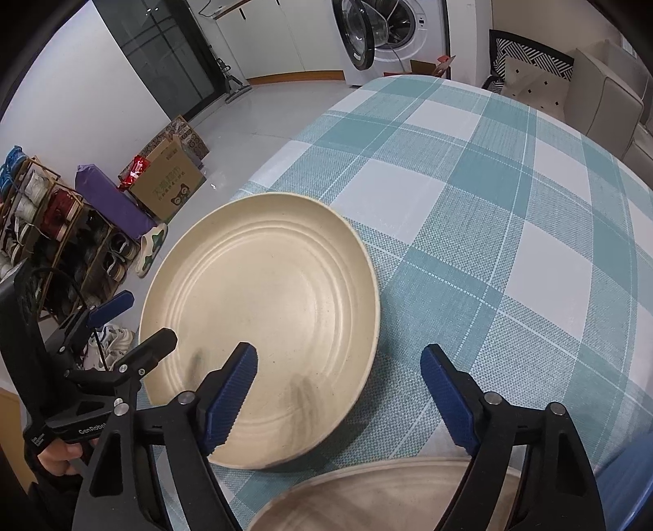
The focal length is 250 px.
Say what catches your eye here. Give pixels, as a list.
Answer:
- shoe rack (53, 228)

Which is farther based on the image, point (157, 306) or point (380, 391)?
point (157, 306)

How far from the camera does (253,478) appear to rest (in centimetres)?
12.5

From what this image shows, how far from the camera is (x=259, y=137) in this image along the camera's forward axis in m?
1.139

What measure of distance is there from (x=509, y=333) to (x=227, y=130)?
1.784 m

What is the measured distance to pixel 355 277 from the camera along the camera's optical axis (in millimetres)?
150

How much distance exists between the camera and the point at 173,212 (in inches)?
39.90

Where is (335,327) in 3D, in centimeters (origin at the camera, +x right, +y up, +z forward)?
(-0.2, -2.7, 15.3)

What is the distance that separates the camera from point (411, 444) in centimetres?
11.9

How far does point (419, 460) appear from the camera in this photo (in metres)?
0.090

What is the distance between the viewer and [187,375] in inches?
6.43

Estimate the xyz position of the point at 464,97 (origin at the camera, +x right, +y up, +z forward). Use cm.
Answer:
(17.3, 25.4, 24.1)

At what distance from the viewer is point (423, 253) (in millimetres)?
166

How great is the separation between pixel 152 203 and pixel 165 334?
3.741ft

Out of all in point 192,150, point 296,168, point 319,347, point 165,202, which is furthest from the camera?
point 192,150

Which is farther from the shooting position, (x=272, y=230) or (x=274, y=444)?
(x=272, y=230)

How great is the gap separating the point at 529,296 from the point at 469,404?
0.113 metres

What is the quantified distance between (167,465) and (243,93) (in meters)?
2.459
